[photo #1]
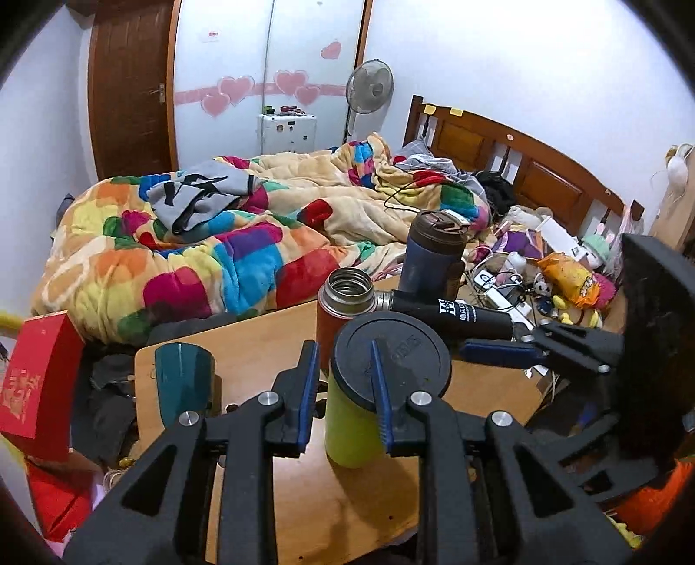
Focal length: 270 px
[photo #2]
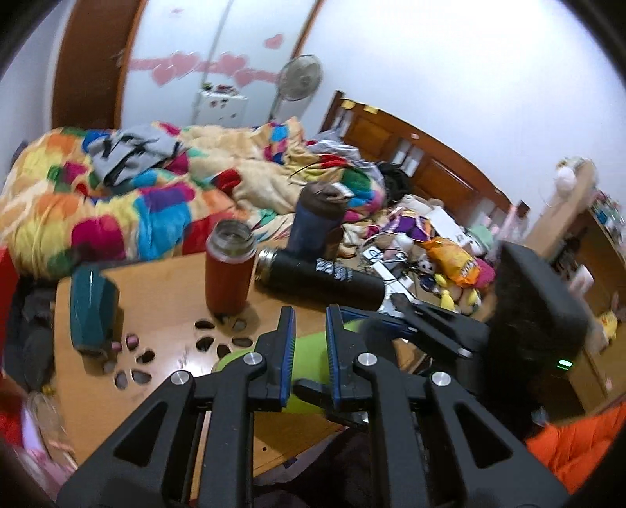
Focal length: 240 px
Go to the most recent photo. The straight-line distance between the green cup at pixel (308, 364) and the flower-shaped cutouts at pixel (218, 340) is 8 inches.
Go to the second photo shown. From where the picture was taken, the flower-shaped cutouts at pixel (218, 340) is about 11 inches away.
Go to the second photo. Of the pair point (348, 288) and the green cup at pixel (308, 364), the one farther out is point (348, 288).
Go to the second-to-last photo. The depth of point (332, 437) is 7 inches.
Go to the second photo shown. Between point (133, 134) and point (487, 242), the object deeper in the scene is point (487, 242).
